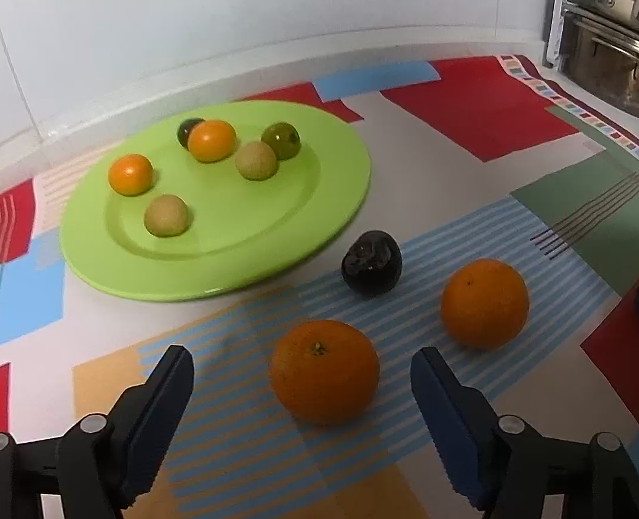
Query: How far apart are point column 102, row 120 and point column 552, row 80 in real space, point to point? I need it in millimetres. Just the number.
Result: 581
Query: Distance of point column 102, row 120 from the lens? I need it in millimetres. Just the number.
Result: 274
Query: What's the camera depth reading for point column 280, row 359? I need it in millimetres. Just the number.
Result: 128
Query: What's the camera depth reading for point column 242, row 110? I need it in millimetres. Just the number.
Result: 298
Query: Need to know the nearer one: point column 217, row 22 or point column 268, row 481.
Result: point column 268, row 481
